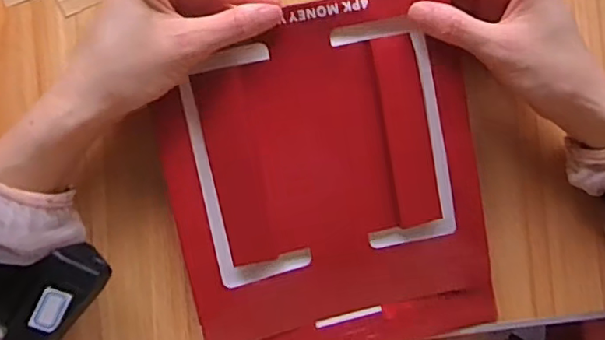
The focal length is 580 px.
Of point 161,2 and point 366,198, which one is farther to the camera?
point 366,198

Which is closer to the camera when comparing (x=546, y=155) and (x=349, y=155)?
(x=349, y=155)

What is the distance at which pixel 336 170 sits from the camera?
374 millimetres

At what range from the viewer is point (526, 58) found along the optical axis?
1.084ft

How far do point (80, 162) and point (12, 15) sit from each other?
0.107 meters

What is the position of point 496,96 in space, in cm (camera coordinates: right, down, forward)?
(13.7, -5.2, 39.9)

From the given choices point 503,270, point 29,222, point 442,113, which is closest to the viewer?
point 29,222

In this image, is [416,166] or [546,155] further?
[546,155]

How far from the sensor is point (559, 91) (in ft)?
1.096

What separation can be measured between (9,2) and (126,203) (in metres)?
0.152

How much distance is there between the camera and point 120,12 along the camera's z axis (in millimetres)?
311

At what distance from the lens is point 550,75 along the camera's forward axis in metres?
0.333

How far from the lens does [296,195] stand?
1.227 ft

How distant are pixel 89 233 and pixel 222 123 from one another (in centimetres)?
11.5

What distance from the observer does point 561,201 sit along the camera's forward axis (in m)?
0.410

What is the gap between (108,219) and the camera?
1.259ft

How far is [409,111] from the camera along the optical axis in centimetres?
36.5

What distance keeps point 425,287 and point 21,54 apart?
0.309 m

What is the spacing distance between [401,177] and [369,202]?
0.026 meters

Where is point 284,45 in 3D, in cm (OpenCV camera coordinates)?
(-1.1, -7.8, 35.6)

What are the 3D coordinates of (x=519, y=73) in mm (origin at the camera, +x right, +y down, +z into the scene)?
(129, -57, 334)

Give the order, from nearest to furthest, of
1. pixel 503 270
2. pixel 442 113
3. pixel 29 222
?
pixel 29 222 < pixel 442 113 < pixel 503 270

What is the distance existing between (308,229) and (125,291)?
0.125m
